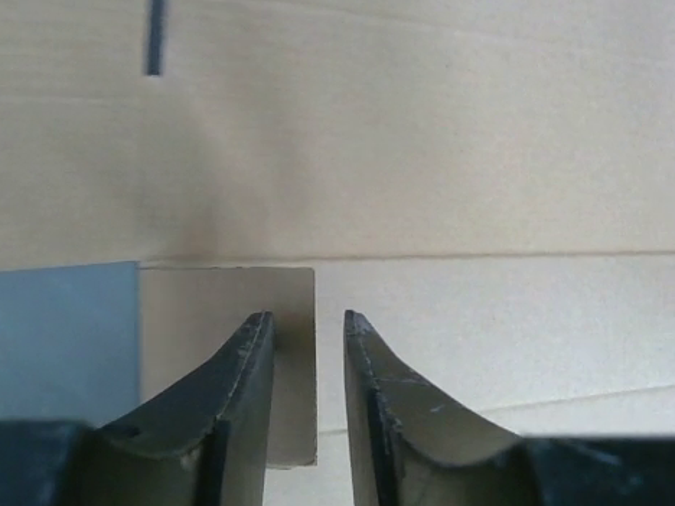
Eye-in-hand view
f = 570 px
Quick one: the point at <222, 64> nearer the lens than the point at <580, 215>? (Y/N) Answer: Y.
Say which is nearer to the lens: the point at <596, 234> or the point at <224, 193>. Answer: point at <224, 193>
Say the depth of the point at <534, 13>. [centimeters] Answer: 22.9
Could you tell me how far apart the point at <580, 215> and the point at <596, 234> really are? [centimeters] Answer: 1.2
